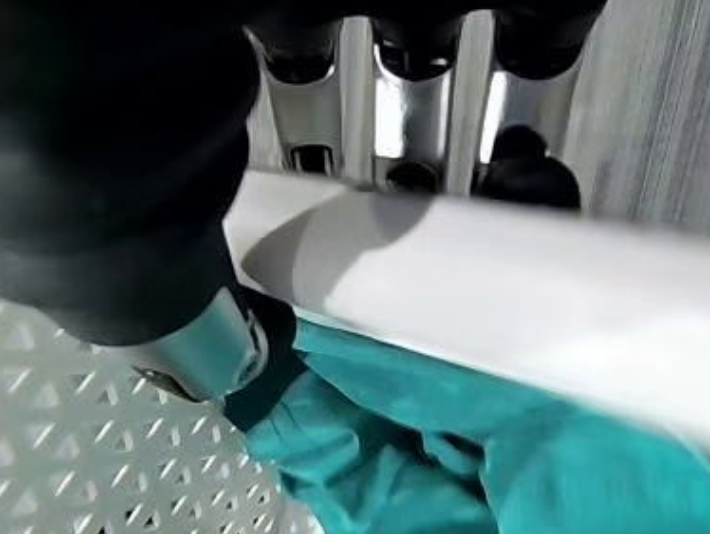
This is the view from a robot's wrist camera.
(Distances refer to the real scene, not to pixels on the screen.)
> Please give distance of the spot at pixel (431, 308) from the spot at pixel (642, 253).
3.0 centimetres
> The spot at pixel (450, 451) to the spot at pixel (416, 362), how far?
3.6 centimetres
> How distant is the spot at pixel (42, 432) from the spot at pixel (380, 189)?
9.3 centimetres
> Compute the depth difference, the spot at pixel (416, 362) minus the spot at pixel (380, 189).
3.4 centimetres
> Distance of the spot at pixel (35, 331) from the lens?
12.2 centimetres
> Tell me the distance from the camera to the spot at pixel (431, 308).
9.2 centimetres
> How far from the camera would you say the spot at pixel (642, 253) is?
7.6 centimetres
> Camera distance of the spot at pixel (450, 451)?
15.5 centimetres
